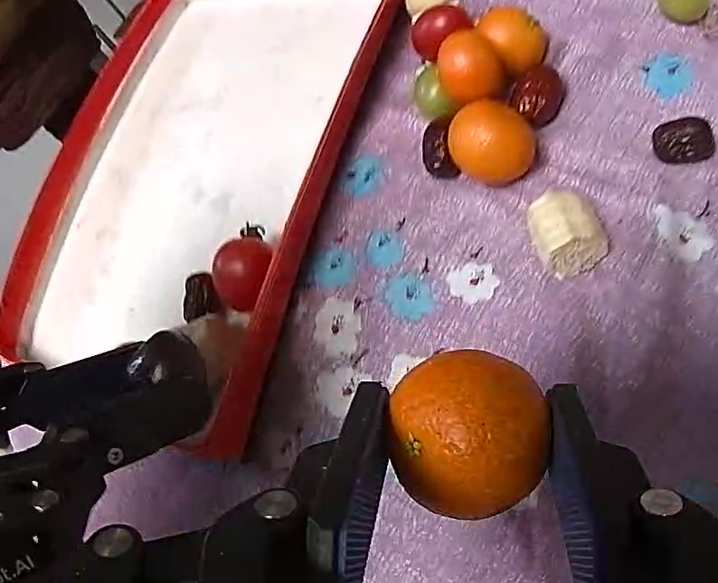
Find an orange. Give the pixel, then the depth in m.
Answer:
(469, 432), 0.102 m

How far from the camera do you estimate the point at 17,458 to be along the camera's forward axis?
118 mm

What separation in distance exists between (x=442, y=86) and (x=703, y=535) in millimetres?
205

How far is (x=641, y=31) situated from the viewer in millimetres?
232

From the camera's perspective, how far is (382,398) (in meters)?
0.116

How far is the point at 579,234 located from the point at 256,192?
169mm

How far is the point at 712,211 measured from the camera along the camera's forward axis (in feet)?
0.609

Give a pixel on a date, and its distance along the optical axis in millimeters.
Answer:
(684, 140), 189 millimeters

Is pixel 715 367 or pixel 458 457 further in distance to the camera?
pixel 715 367

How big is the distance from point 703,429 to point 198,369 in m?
0.170

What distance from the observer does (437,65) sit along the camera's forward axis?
0.225 m

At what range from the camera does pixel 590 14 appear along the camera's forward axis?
24.9cm

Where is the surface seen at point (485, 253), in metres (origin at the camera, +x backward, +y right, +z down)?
(-0.223, 0.051, -0.015)

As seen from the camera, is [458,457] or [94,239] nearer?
[458,457]

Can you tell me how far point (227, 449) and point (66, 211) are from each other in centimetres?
22.3

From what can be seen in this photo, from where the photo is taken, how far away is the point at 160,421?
154 mm

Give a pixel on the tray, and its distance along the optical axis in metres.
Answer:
(305, 212), 0.245 metres

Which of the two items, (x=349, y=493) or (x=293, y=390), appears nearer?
(x=349, y=493)

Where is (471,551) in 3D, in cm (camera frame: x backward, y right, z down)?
(-18.0, 3.7, 9.3)

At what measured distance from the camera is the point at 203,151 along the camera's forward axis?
31.4 centimetres
